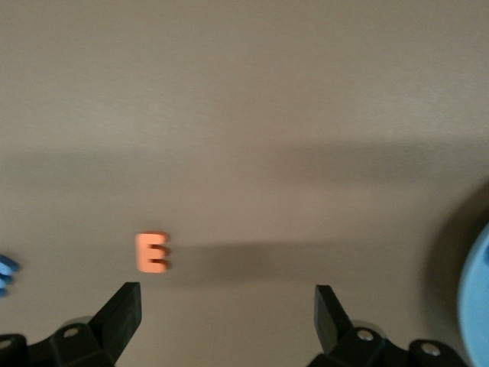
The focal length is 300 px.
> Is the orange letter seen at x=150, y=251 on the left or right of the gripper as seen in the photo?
The orange letter seen at x=150, y=251? left.
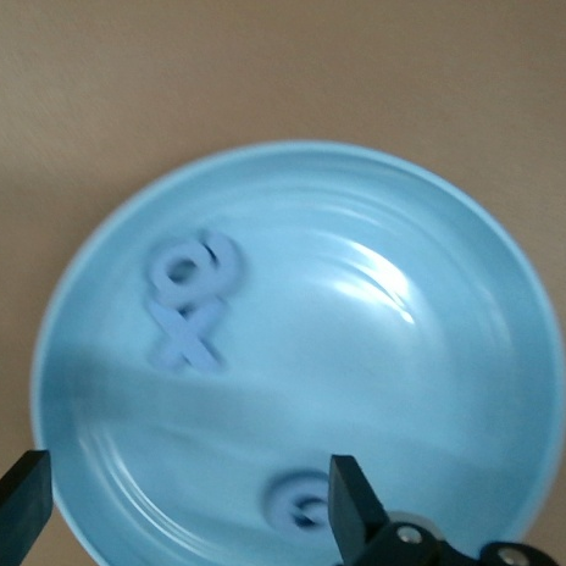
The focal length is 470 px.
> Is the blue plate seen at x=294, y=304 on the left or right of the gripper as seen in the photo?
The blue plate seen at x=294, y=304? right.
